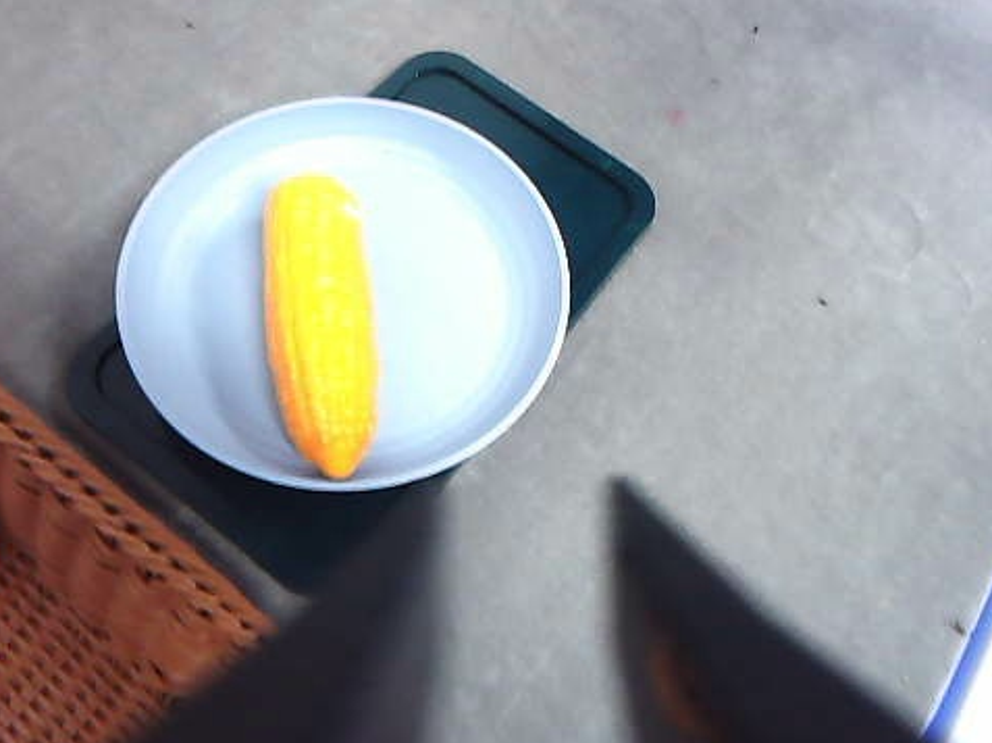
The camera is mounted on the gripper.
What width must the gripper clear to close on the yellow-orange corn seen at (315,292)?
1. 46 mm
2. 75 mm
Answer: 1
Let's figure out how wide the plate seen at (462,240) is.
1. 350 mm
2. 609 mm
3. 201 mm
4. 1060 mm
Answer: 3
